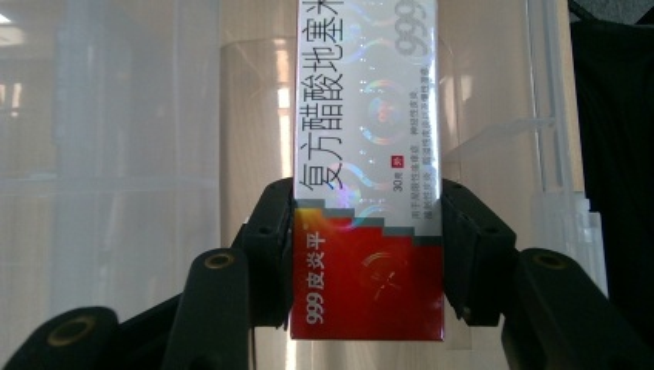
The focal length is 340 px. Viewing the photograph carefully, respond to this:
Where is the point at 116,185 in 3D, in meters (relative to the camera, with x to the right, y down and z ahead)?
(-0.153, 0.000, 0.242)

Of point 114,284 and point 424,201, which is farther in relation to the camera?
point 114,284

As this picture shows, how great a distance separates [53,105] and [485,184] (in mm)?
317

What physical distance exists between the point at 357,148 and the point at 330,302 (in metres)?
0.041

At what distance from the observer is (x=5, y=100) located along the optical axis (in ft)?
0.831

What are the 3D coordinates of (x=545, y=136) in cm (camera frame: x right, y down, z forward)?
(14.0, -3.1, 21.4)

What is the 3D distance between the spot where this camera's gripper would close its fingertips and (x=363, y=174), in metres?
0.026

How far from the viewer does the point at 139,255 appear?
0.777 ft

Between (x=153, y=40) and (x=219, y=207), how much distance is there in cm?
13.4

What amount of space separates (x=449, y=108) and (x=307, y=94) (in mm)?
160

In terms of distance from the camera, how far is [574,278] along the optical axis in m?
0.062

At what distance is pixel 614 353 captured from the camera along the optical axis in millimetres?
47

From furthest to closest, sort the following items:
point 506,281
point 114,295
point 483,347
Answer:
point 114,295, point 483,347, point 506,281

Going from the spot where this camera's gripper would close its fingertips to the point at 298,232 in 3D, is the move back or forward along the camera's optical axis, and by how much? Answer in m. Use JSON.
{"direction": "back", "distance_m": 0.026}

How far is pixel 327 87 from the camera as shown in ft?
0.303

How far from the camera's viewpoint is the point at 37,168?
0.248m

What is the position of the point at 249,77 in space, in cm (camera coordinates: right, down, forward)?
(-5.6, -7.6, 23.8)

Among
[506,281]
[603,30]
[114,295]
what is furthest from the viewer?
[603,30]

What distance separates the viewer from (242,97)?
23.7 cm

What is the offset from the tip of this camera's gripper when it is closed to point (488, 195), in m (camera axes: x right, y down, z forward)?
(0.096, -0.001, 0.105)

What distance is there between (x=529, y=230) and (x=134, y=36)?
1.015 ft

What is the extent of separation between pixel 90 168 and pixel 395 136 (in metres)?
0.247

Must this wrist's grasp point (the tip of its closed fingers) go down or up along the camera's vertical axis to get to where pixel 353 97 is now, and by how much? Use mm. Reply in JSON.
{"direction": "up", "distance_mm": 31}

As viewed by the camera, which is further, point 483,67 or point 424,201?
point 483,67

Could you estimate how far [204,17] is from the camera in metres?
0.244

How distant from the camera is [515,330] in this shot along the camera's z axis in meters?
0.068
